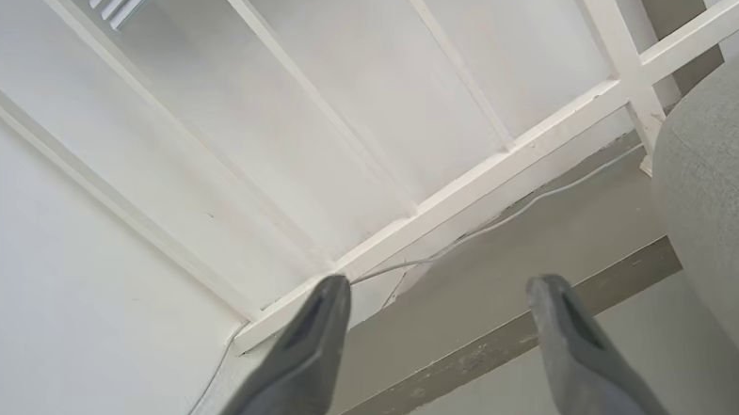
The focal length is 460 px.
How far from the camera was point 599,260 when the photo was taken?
0.66m

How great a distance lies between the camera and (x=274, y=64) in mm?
931

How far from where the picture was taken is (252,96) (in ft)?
3.15

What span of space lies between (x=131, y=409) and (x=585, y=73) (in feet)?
3.47

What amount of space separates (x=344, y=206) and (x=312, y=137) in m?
0.17

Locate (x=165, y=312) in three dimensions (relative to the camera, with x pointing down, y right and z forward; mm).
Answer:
(195, -372, 881)

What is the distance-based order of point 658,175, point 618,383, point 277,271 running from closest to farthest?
point 618,383
point 658,175
point 277,271

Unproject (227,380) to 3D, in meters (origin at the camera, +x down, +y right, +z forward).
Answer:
(0.342, -0.278, 0.921)

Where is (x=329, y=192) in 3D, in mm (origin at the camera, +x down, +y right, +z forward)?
(-33, -83, 1035)

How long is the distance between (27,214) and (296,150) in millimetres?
466

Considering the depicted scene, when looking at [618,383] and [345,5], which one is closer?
[618,383]

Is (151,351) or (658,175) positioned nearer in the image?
(658,175)

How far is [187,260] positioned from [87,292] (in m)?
0.17

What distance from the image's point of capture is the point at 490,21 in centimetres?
87.2

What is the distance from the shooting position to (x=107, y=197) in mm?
829

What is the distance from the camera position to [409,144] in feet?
3.25

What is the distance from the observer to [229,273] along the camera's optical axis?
0.94 meters

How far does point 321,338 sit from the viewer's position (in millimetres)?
86

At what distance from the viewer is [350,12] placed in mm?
892

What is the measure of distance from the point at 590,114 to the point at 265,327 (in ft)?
2.27

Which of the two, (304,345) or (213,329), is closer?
(304,345)

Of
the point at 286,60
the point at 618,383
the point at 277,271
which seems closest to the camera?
the point at 618,383

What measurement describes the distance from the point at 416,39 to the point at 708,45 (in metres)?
0.49
